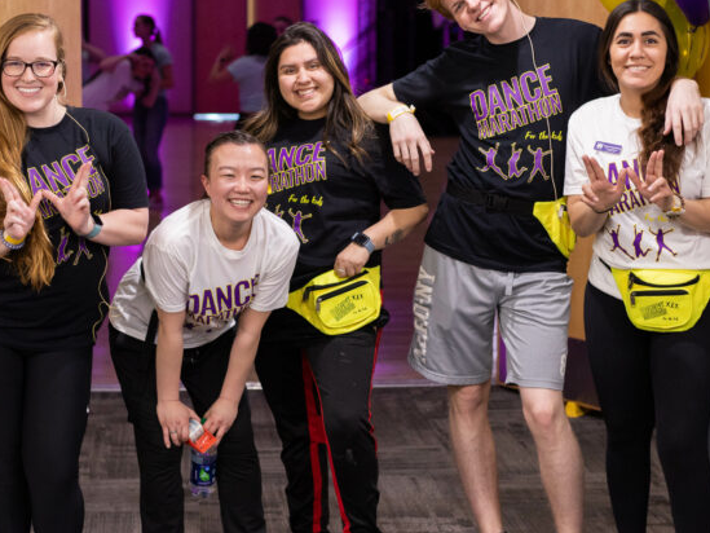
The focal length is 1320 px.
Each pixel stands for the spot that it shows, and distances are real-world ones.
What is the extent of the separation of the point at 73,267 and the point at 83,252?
46 millimetres

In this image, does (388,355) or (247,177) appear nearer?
(247,177)

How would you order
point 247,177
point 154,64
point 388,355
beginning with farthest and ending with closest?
point 154,64, point 388,355, point 247,177

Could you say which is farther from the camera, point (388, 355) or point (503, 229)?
point (388, 355)

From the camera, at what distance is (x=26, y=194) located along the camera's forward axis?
2.84m

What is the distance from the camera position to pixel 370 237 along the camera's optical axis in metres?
3.17

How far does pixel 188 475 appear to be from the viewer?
4.33 meters

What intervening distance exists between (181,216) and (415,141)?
1.89 ft

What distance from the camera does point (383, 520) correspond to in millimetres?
3918

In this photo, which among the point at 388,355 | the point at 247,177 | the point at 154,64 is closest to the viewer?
the point at 247,177

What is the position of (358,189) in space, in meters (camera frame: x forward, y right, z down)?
(3.20, 0.01, -0.19)

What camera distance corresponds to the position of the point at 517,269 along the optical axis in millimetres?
3232

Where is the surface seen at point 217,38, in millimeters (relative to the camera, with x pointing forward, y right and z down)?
(18669, -1955, -3255)

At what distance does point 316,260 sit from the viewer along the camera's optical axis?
3.19m

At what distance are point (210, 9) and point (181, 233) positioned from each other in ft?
52.8

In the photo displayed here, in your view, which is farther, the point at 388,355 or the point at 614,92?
the point at 388,355

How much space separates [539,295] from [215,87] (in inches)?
627

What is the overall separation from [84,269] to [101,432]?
1899mm

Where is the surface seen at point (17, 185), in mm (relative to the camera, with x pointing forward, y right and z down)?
(2835, -733, -175)

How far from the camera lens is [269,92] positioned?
3200 mm

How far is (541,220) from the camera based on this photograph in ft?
10.6

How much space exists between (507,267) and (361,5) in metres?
15.4

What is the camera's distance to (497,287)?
10.7 feet
